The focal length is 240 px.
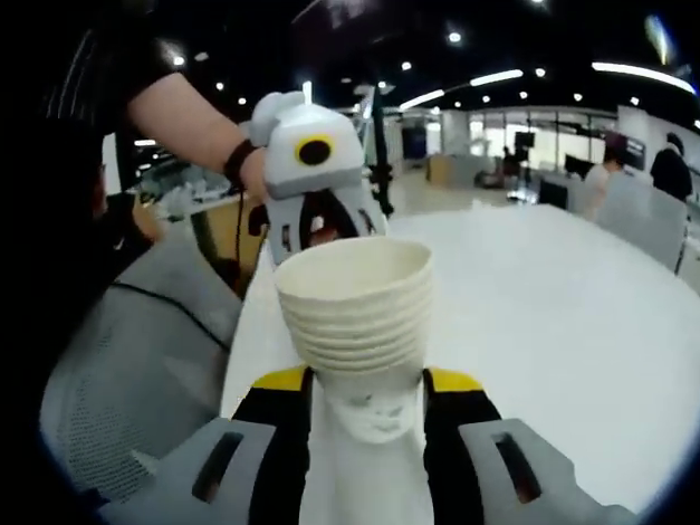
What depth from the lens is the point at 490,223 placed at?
613 mm

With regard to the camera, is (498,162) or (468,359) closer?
(468,359)

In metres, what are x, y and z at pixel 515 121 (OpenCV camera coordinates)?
(3.726, -3.299, 3.726)

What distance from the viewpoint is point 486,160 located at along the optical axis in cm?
424.8

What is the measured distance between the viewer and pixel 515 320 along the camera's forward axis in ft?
0.87

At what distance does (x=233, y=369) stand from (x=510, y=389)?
31.9 centimetres

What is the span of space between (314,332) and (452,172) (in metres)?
5.50

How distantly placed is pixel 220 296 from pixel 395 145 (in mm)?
6014

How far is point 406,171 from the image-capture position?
5.50 metres

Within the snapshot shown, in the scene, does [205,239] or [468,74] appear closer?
[205,239]

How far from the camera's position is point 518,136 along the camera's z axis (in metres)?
3.13

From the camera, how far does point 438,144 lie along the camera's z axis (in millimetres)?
4850

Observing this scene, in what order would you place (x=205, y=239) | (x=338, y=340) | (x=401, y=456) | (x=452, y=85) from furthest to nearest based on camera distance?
(x=452, y=85) > (x=205, y=239) > (x=401, y=456) > (x=338, y=340)

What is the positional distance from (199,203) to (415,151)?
497.4 cm

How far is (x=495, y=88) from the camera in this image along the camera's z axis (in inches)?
141.54

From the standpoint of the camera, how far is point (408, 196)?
14.532 ft

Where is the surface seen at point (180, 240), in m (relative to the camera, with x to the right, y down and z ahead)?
(-0.273, -0.035, 0.308)
